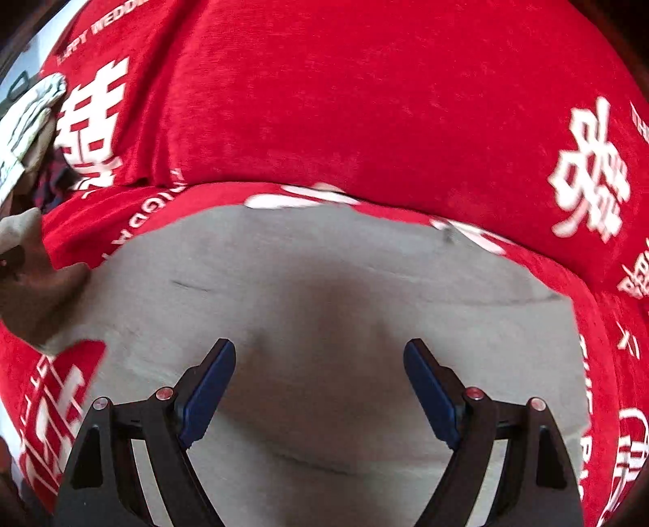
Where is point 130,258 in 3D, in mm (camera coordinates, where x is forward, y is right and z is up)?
(209, -197, 19)

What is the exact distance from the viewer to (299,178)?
28.4cm

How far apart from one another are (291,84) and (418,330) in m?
0.250

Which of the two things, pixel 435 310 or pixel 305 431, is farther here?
pixel 435 310

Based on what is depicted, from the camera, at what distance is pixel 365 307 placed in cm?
18.2

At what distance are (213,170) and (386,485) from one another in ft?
1.258

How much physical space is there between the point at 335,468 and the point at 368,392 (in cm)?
5.2

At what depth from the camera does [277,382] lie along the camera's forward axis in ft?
0.463

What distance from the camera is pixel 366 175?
25.1cm

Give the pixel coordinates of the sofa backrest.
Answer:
(345,101)

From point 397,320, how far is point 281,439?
0.373ft

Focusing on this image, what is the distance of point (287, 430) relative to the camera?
12.3 centimetres

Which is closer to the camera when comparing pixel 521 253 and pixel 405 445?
pixel 405 445

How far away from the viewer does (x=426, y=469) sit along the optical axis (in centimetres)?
10.5

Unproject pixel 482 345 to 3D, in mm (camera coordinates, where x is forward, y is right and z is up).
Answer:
(159, 128, -53)

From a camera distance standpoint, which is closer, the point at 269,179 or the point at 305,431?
the point at 305,431

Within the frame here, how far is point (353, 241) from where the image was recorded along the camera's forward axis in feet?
0.757

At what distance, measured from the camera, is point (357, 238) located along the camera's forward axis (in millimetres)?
234
